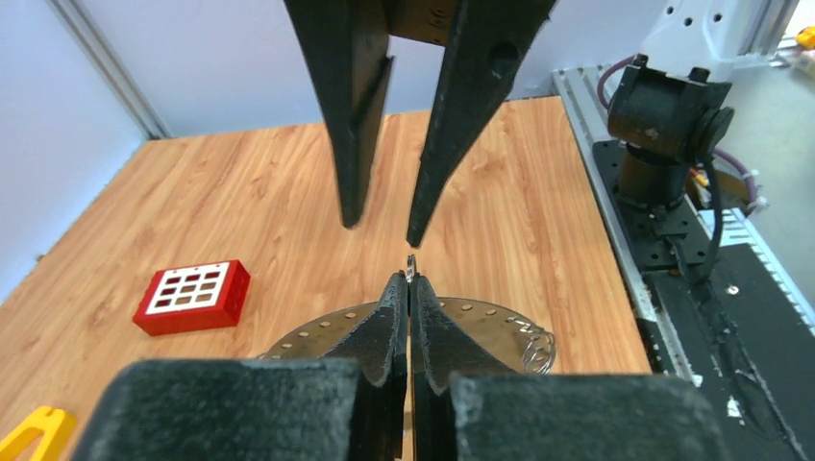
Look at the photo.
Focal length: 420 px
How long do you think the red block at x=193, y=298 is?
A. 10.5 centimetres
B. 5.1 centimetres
A.

